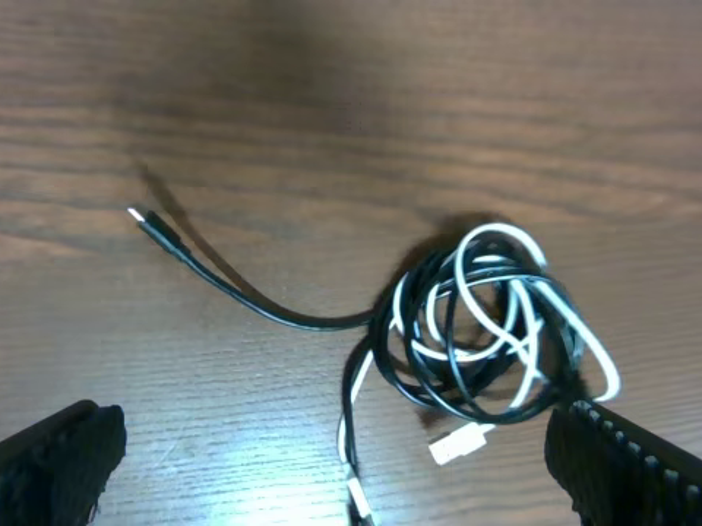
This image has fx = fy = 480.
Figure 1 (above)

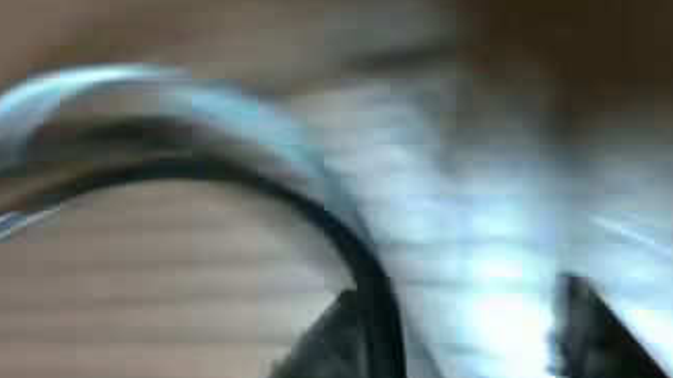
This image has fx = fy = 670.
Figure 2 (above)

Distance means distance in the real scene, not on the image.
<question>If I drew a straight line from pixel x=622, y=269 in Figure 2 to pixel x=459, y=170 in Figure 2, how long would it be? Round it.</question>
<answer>0.04 meters</answer>
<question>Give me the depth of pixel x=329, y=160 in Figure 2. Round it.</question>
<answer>0.13 meters</answer>
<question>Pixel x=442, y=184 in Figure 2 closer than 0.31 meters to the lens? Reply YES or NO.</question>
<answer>YES</answer>
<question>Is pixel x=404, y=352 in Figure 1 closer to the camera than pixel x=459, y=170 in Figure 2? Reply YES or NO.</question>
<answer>NO</answer>
